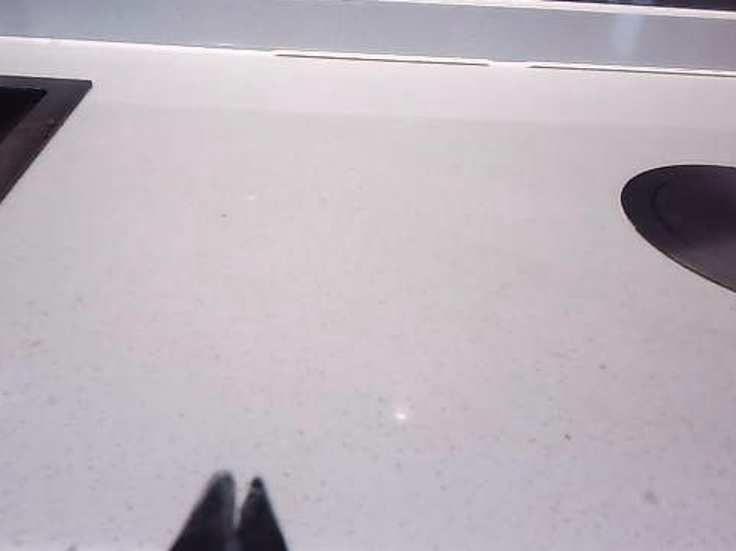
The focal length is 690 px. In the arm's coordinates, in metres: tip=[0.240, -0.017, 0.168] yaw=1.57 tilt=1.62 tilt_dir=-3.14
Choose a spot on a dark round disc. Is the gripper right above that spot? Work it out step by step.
Dark round disc: at (709, 217)
Where the gripper would land: below the image
Error right in the image ~ 0.234 m
Error up in the image ~ 0.282 m
Image right, in the arm's axes = (cos(yaw), sin(yaw)) = (cos(1.57), sin(1.57)) = (0.001, 1.000)
Image up, in the arm's axes = (-sin(yaw), cos(yaw)) = (-1.000, 0.001)
Move = error right * image right + error up * image up = 0.234 * (0.001, 1.000) + 0.282 * (-1.000, 0.001) = (-0.282, 0.234) m
New position = tip + move = (0.240, -0.017) + (-0.282, 0.234) = (-0.042, 0.217) m
Length of the move = sqrt((-0.282)**2 + 0.234**2) = 0.366 m
Lined up (within 0.02 m)? 0.366 >= 0.02, so no
